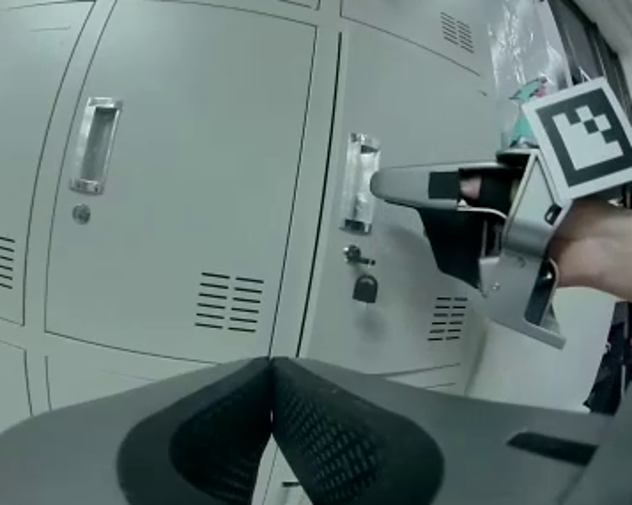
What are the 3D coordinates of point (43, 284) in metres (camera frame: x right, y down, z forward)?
(-0.306, 0.045, 0.211)

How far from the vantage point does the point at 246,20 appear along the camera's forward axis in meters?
0.252

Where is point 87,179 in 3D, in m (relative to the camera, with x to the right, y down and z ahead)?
(-0.245, -0.076, 0.218)

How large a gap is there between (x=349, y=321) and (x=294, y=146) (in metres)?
0.217

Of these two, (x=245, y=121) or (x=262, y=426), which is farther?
(x=245, y=121)

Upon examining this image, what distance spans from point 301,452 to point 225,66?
1.132 ft

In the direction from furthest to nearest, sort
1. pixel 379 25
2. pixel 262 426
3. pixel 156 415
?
pixel 379 25 > pixel 262 426 > pixel 156 415

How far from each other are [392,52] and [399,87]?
0.186 feet

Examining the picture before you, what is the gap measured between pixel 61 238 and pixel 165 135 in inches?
6.61

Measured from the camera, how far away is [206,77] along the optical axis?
24.7 centimetres

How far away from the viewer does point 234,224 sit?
0.274 metres

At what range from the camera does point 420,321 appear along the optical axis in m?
0.359

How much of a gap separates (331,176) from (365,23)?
0.235 m

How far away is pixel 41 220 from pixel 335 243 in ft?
1.129

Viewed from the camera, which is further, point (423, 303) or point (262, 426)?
point (423, 303)

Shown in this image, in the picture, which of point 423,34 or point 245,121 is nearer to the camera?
point 245,121

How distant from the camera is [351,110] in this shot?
303mm

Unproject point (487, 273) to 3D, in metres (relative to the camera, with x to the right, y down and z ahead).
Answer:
(0.121, 0.016, 0.179)

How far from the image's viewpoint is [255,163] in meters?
0.275

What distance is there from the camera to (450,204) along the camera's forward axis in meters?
0.183

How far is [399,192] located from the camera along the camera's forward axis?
0.687 ft

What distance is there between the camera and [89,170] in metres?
0.218

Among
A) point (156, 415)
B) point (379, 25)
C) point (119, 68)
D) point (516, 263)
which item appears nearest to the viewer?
point (156, 415)
